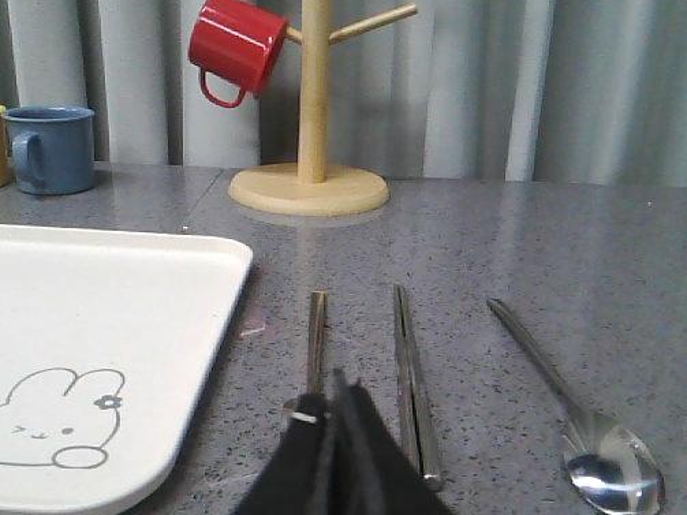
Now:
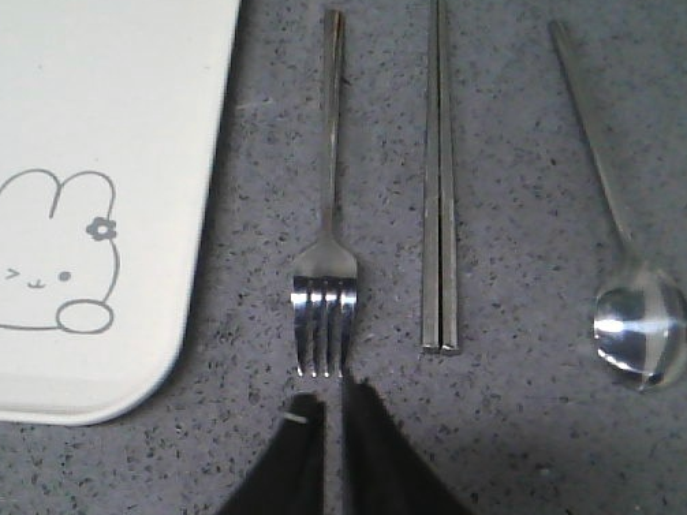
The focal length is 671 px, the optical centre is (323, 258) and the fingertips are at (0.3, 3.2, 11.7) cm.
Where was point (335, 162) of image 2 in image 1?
[319, 366]
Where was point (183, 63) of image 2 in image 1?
[195, 314]
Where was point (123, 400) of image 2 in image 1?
[107, 508]
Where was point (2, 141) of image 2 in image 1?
[33, 352]
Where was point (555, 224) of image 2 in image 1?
[516, 407]
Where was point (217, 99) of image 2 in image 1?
[222, 328]
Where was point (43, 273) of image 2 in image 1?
[47, 429]
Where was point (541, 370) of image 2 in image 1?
[524, 504]
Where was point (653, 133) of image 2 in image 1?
[587, 358]
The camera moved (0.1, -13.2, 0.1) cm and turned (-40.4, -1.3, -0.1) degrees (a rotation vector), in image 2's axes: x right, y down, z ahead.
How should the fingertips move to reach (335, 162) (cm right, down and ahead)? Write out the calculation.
Match in image 1: (319, 366)
Lens distortion: small
Without the rotation = (319, 366) rotated by (40.4, 1.3, 0.1) degrees = (336, -149)
Shift in y = -149 − 162 = -311 px
Pixels from centre = -149 − 258 = -407 px
Depth = (focal length × move down − pixels from centre × move ahead) / shift = (671 × (-13.2) − (-407) × 0.1) / (-311) = (-8857.2 − (-40.7)) / (-311) = -8816.5 / (-311) = 28.3 cm
Right of the camera = (x − centre x) × depth / focal length = (335 − 323) × 28.3 / 671 = 0.5 cm
Down from the camera = (y − centre y) × depth / focal length = (162 − 258) × 28.3 / 671 = -4.0 cm
From the fingertips = (right, down, depth) − fingertips = (0.5, -4.0, 28.3) − (0.3, 3.2, 11.7) = (0.2, -7.2, 16.6) cm
Between the fingers? no
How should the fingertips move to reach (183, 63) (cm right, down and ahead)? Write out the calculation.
Match in image 1: (195, 314)
Lens distortion: small
Without the rotation = (195, 314) rotated by (40.4, 1.3, 0.1) degrees = (185, -222)
Shift in y = -222 − 63 = -285 px
Pixels from centre = -222 − 258 = -480 px
Depth = (focal length × move down − pixels from centre × move ahead) / shift = (671 × (-13.2) − (-480) × 0.1) / (-285) = (-8857.2 − (-48)) / (-285) = -8809.2 / (-285) = 30.9 cm
Right of the camera = (x − centre x) × depth / focal length = (183 − 323) × 30.9 / 671 = -6.4 cm
Down from the camera = (y − centre y) × depth / focal length = (63 − 258) × 30.9 / 671 = -9.0 cm
From the fingertips = (right, down, depth) − fingertips = (-6.4, -9.0, 30.9) − (0.3, 3.2, 11.7) = (-6.7, -12.2, 19.2) cm
Between the fingers? no
